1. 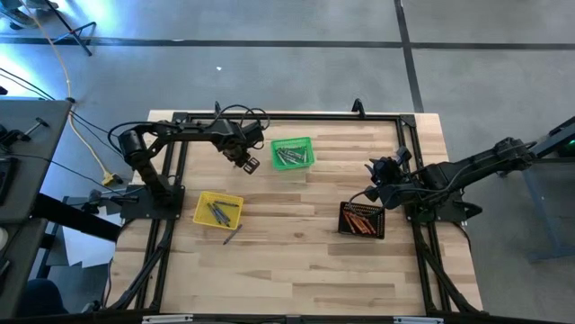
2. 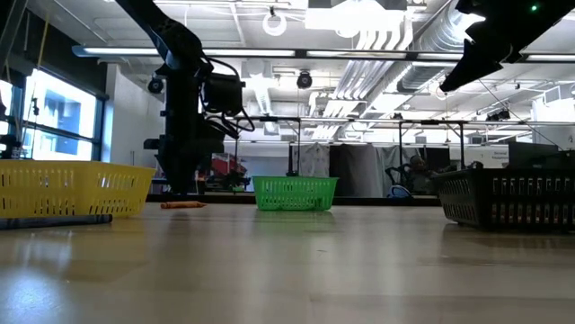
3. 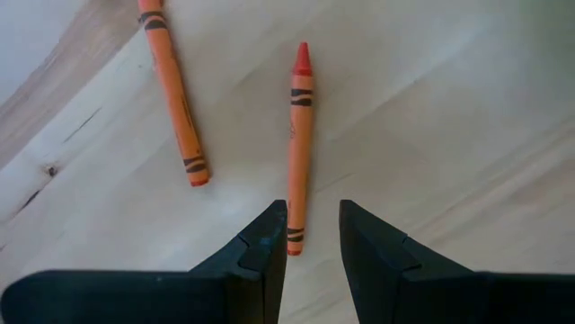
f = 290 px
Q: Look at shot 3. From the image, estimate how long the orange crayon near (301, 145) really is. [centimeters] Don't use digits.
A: Nine centimetres.
